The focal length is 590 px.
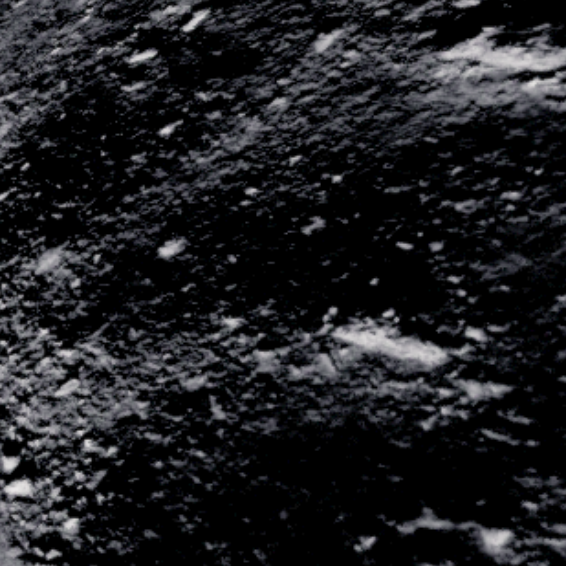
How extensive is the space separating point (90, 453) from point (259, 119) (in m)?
0.58

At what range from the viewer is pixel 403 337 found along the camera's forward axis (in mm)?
723

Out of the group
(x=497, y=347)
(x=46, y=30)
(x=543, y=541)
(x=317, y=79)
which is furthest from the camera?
(x=46, y=30)

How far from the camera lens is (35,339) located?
1002 mm

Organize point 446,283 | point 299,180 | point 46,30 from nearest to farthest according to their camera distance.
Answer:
point 446,283
point 299,180
point 46,30

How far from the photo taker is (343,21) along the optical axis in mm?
951

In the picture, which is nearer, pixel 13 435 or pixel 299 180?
pixel 299 180

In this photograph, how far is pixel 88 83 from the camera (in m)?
1.23

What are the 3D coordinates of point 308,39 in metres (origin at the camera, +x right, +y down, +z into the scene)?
(0.04, -0.42, 0.97)

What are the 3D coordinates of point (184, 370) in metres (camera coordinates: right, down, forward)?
(-0.14, 0.12, 0.84)

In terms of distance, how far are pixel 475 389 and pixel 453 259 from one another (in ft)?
0.52

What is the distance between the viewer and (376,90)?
0.87 meters

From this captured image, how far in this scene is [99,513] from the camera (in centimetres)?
82

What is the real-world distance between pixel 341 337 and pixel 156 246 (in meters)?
0.37

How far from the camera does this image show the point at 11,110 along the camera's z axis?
1.34 m

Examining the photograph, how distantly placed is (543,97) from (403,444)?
0.46 metres

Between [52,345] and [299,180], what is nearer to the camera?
[299,180]

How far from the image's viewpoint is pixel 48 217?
3.66ft

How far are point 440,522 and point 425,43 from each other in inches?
25.0

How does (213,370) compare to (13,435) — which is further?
(13,435)

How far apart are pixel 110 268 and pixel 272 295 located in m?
0.33

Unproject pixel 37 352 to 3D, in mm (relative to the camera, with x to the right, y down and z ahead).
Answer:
(-426, 118, 988)

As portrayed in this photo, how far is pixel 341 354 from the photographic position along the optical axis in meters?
0.75
